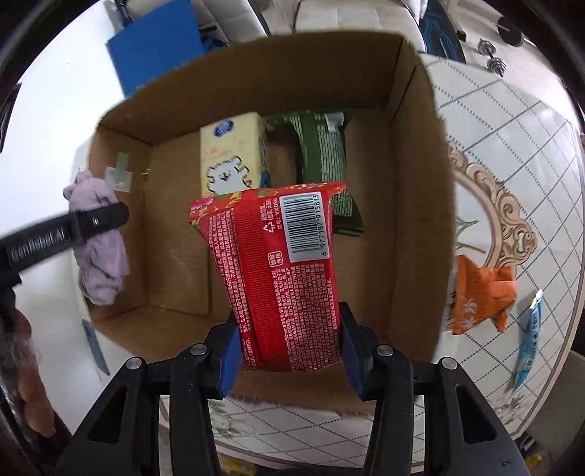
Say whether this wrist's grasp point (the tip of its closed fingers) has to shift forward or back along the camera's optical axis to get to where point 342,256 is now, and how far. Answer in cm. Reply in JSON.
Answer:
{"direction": "forward", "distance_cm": 8.3}

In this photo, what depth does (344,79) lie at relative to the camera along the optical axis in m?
0.150

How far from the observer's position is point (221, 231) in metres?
0.099

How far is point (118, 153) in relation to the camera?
0.209 metres

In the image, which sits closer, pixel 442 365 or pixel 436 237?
pixel 442 365

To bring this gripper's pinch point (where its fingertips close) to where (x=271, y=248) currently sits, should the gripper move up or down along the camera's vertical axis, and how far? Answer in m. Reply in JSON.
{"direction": "up", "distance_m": 0.036}

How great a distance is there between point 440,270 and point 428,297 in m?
0.021

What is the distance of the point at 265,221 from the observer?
0.096 metres

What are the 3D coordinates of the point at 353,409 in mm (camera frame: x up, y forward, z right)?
(-101, 110, 39)

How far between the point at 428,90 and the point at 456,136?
0.458 ft

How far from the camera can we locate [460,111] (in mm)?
170

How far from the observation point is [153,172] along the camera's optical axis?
260 mm

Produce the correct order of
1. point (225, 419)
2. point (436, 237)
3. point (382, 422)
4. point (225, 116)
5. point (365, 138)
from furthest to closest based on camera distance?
point (225, 419) > point (225, 116) > point (365, 138) > point (436, 237) > point (382, 422)

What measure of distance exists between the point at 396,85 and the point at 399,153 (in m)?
0.063

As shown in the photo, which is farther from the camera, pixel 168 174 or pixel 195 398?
pixel 168 174

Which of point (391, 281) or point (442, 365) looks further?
point (391, 281)

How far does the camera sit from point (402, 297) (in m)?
0.171

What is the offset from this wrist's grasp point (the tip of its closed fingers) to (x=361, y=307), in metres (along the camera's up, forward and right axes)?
(-0.023, 0.082, 0.068)

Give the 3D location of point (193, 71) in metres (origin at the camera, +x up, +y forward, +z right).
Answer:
(0.148, 0.132, -0.083)

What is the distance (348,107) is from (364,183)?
3.34 inches

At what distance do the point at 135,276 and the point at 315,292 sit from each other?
0.921ft

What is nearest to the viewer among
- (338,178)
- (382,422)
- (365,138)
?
(382,422)

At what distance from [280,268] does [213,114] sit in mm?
210

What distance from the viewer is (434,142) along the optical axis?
0.330 feet

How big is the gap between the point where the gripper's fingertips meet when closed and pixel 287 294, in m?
0.037

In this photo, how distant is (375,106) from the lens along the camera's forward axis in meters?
0.185

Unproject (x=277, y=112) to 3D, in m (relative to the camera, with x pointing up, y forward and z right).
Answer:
(0.147, 0.212, -0.016)
